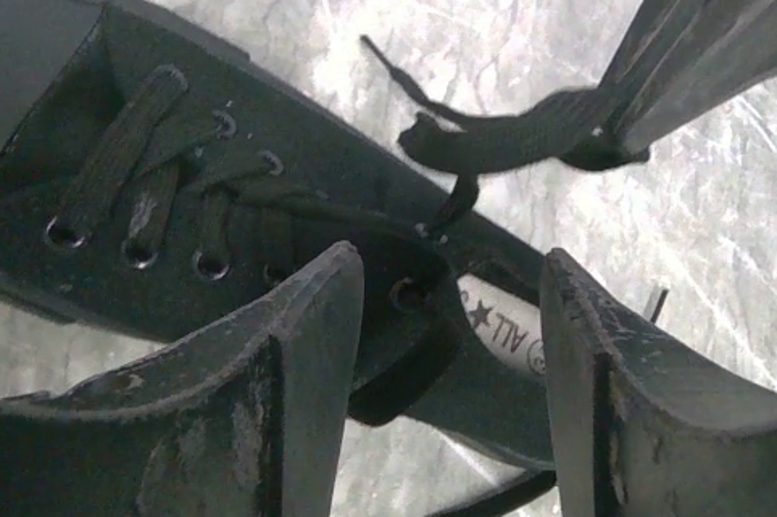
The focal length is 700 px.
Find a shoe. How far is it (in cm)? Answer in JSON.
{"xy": [50, 131], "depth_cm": 15.8}
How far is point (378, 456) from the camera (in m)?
0.225
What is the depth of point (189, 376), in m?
0.082
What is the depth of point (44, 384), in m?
0.185
